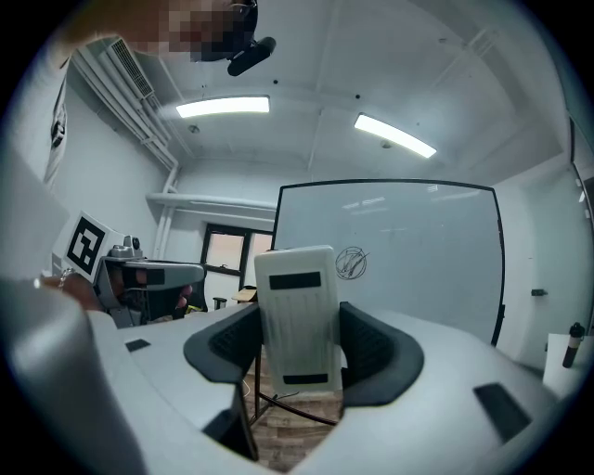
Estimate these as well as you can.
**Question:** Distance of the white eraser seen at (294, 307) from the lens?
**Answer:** 8.2 cm

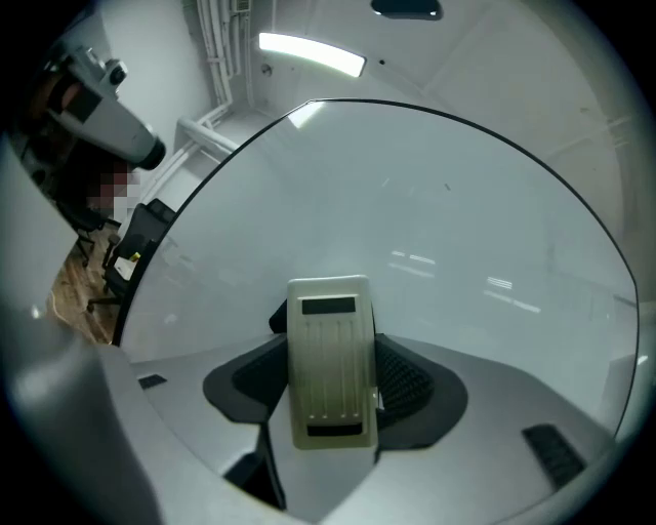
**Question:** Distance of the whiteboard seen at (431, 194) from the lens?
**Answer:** 14.1 cm

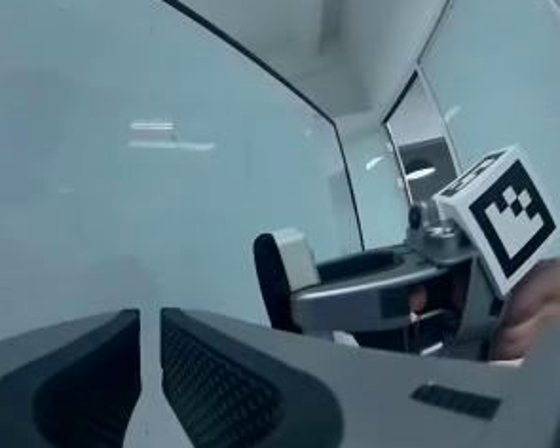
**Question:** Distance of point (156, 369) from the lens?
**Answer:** 24.3 cm

